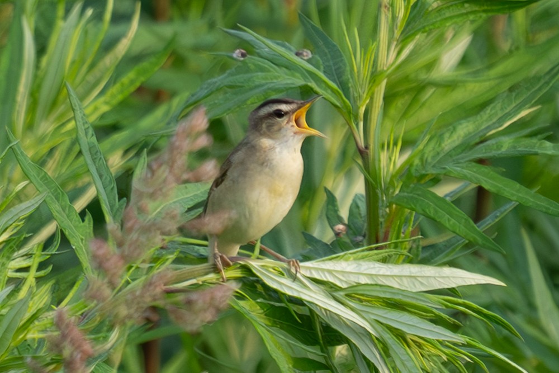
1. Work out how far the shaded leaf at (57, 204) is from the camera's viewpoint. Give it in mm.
486
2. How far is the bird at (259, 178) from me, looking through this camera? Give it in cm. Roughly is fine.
62
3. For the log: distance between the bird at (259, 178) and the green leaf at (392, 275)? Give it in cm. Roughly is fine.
13
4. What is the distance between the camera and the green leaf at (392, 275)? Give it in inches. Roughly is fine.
20
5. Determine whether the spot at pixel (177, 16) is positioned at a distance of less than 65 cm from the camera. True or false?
false
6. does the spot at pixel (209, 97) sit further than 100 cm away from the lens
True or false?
false
